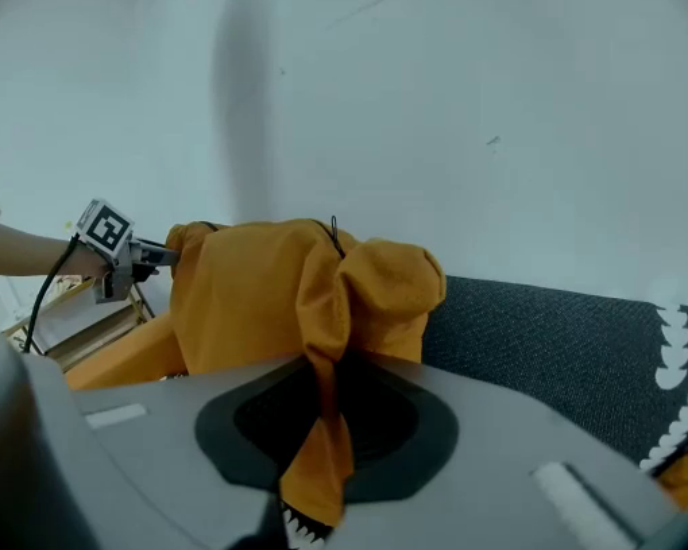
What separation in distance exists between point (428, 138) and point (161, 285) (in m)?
1.292

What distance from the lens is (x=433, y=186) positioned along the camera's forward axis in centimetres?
17.6

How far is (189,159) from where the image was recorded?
449 millimetres

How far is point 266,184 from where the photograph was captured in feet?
1.022

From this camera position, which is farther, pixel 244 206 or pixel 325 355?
pixel 244 206

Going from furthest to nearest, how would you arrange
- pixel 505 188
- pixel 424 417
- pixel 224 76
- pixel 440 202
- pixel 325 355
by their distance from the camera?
pixel 224 76, pixel 440 202, pixel 505 188, pixel 325 355, pixel 424 417

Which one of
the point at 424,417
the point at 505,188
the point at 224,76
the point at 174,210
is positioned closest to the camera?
the point at 424,417

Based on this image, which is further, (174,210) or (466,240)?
(174,210)

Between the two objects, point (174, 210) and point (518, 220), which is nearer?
point (518, 220)

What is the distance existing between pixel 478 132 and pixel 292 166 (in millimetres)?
234

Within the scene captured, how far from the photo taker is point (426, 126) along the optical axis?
0.149m

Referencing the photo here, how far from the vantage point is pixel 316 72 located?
17.0 centimetres

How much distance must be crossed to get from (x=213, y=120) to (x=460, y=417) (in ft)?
1.793

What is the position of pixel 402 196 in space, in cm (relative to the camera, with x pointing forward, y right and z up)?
(19.9, 6.2, 8.1)

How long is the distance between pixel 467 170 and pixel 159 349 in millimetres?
669

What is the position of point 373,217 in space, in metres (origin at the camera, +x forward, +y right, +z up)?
(0.232, 0.034, 0.067)

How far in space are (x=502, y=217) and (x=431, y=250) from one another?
7.9cm

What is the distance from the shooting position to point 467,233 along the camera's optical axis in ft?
0.589

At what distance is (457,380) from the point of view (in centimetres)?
7.0

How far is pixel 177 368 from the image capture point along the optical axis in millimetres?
423

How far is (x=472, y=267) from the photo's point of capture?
192mm

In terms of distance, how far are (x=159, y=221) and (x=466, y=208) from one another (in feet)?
4.080

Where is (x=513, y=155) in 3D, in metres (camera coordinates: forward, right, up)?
(0.121, 0.138, 0.092)
